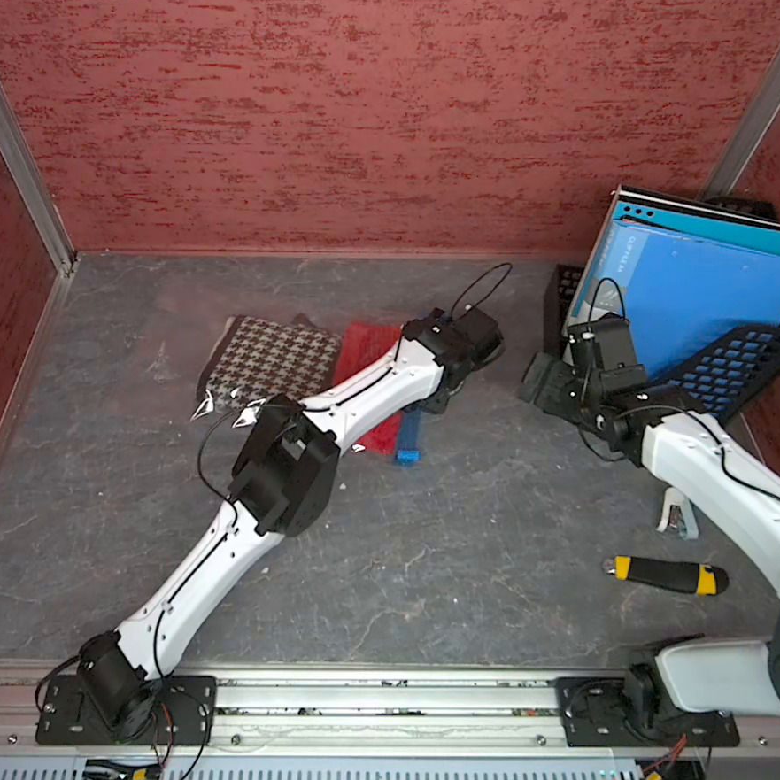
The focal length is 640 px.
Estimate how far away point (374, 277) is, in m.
1.204
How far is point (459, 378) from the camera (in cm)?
78.9
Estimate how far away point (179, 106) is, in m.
1.010
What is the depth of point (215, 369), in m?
1.005
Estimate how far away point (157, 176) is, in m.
1.119
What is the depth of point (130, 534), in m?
0.892
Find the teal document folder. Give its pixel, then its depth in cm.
(630, 208), 87.6 cm
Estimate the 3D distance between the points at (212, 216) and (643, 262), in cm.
73.5
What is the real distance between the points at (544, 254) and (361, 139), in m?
0.461
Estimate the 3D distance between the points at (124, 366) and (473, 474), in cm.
59.3
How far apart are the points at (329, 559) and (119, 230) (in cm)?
73.3
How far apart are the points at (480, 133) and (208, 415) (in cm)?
62.3
